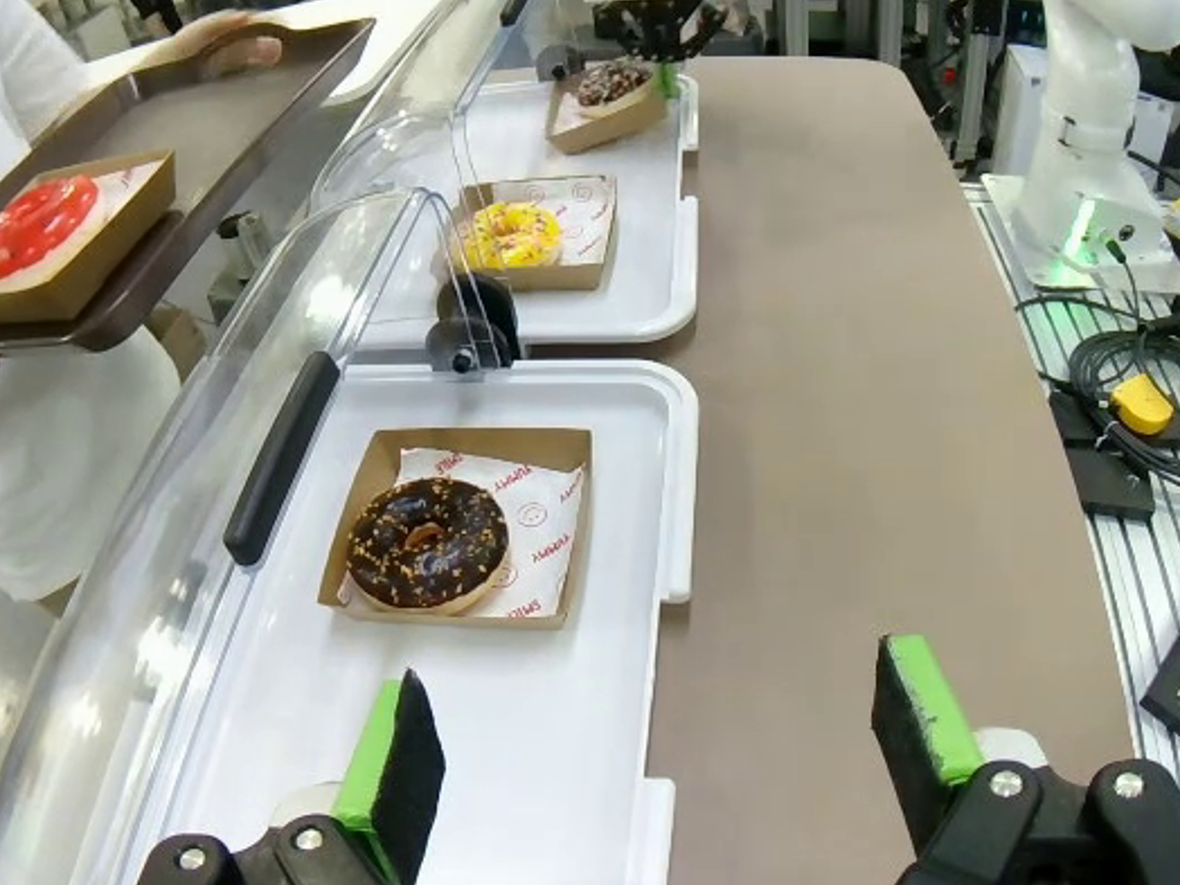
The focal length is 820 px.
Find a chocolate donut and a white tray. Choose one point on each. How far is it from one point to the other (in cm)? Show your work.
Chocolate donut: pixel (428, 543), depth ≈ 45.1 cm
White tray: pixel (548, 852), depth ≈ 35.3 cm
Difference across the image ≈ 15.4 cm
Depth difference = 45.1 - 35.3 = 9.8 cm
Distance = √(difference across the image² + depth difference²) = √(15.4² + 9.8²) = 18.3 cm
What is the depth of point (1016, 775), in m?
0.09
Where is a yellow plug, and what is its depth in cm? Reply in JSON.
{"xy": [1138, 401], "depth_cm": 63.3}
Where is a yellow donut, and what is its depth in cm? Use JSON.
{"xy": [514, 235], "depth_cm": 65.1}
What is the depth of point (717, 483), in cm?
49.9
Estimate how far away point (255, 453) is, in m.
0.30
